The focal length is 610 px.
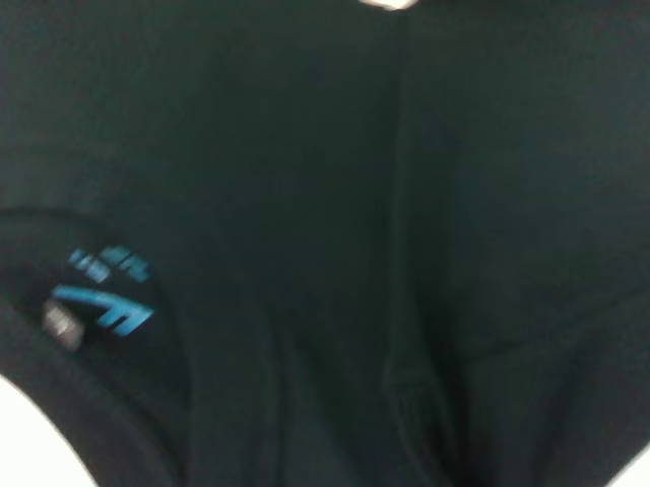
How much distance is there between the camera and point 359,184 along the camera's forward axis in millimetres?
220

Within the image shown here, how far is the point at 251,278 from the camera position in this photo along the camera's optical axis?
21.9 centimetres

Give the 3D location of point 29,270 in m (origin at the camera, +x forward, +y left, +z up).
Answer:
(0.231, 0.112, -0.009)

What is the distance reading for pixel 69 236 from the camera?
232 millimetres

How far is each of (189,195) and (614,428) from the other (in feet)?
0.54

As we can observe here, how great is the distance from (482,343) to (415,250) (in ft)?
0.13

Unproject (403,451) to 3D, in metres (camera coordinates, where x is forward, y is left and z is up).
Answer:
(0.201, -0.024, -0.067)

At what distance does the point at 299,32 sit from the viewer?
0.766 ft

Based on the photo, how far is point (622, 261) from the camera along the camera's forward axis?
0.667ft

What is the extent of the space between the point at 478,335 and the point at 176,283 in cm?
10.8

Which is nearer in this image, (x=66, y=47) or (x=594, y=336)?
(x=594, y=336)

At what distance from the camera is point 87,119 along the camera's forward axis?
23.9cm

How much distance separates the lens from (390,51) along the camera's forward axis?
228 mm

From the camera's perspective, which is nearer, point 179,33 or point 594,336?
point 594,336

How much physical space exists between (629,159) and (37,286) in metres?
0.21

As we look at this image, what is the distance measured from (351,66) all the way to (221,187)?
0.215 feet

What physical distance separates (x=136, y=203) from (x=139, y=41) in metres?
0.07

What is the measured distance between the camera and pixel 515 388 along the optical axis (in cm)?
20.1

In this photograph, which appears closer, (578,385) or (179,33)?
(578,385)

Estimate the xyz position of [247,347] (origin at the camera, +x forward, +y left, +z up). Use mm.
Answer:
(213, 29, -35)

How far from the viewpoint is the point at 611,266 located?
203 mm
